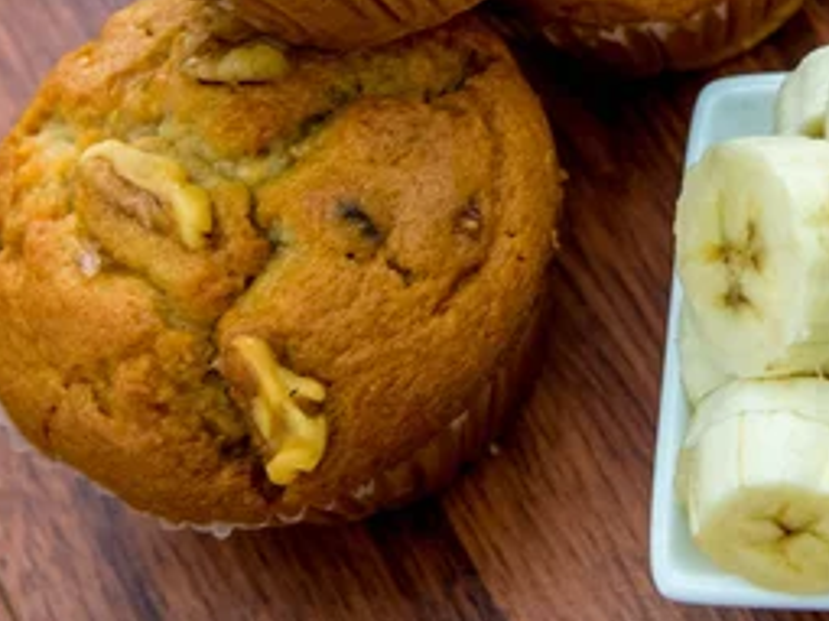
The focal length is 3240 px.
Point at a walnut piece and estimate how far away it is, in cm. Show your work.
Location: (277, 408)
Edge pixels: (242, 339), (310, 473)
Apparent size = √((310 - 242)² + (473 - 339)²) = 150 px
Real size ≈ 2.0 cm
Depth = focal length × real size / apparent size = 3240 × 2.0 / 150 = 43.2 cm
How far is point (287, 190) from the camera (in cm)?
43.9
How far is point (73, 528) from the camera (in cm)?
47.6
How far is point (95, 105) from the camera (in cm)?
45.3
